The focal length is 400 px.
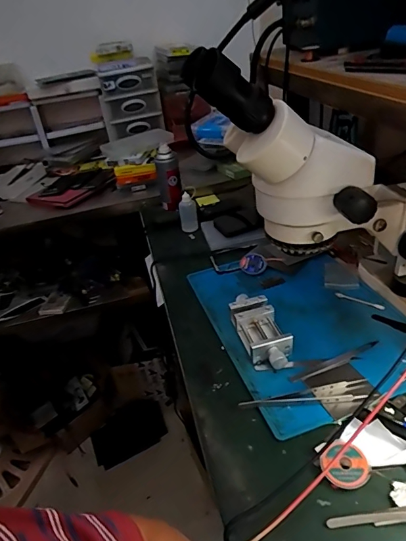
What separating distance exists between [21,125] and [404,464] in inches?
48.14

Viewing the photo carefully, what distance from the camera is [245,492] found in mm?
383

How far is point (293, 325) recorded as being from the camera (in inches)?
22.27

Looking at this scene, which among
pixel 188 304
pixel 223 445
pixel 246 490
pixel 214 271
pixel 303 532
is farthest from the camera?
pixel 214 271

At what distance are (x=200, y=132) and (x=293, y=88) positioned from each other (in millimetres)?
237

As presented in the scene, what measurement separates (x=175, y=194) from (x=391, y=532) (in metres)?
0.72

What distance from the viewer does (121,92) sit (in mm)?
1025

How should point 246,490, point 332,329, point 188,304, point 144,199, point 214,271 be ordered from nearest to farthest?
point 246,490 → point 332,329 → point 188,304 → point 214,271 → point 144,199

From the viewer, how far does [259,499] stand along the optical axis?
37.3cm

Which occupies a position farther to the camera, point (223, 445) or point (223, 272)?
point (223, 272)

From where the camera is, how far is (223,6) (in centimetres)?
126.3

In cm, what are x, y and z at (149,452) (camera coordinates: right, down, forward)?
(-16.7, 56.7, 124.1)

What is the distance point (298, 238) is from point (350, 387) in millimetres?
184

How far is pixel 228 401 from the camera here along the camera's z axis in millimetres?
474

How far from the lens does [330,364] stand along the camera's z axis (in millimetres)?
498

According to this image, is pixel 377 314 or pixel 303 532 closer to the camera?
pixel 303 532

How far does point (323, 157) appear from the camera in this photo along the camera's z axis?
388mm

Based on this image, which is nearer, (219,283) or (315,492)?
(315,492)

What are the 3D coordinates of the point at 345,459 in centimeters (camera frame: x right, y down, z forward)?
(14.0, 18.5, 39.0)

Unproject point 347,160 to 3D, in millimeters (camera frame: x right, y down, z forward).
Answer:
(143, -109, 395)

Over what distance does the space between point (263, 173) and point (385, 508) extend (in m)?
0.33

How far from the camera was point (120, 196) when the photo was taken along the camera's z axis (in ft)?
3.22

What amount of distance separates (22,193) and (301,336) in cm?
81.7
